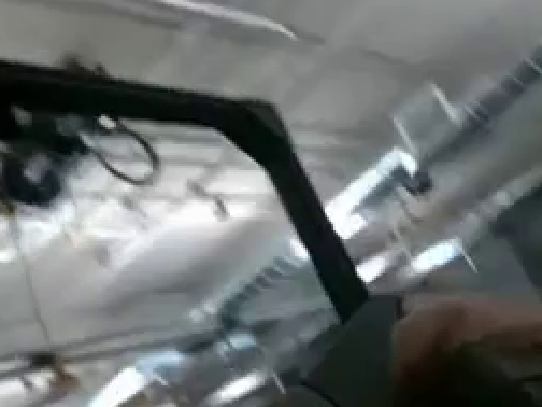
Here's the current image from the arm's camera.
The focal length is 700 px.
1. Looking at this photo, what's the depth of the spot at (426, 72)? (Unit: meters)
4.09 meters
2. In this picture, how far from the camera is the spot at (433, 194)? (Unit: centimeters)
484 centimeters
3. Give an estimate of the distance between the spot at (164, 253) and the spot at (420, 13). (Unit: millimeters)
2297 millimeters
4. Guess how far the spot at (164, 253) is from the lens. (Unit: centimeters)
471 centimeters
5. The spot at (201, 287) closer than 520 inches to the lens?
yep
